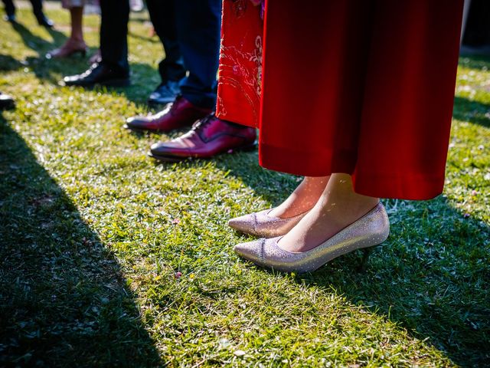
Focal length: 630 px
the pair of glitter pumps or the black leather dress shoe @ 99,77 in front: pair of glitter pumps
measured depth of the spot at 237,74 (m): 1.07
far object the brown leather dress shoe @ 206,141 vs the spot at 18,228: brown leather dress shoe @ 206,141
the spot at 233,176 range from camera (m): 1.37
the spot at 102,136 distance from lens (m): 1.57
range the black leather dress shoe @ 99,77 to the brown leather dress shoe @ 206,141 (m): 0.73
